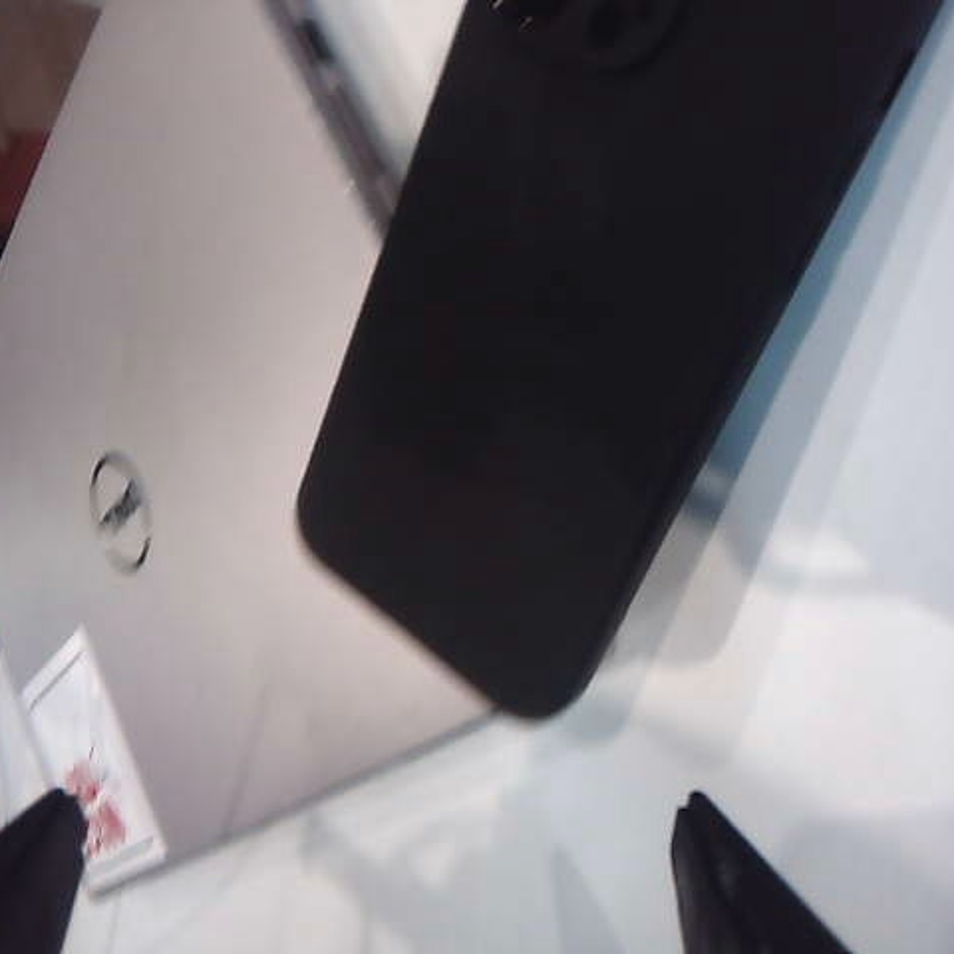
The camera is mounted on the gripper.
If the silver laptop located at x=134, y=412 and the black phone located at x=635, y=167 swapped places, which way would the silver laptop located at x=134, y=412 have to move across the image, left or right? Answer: right
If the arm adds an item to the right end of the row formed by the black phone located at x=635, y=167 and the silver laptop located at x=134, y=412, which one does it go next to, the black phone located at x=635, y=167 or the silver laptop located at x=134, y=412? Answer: the black phone
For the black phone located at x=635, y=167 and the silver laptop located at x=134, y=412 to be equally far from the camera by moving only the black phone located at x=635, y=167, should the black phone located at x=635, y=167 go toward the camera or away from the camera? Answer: away from the camera
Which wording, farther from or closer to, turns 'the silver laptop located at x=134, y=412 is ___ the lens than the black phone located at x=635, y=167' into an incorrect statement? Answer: closer to
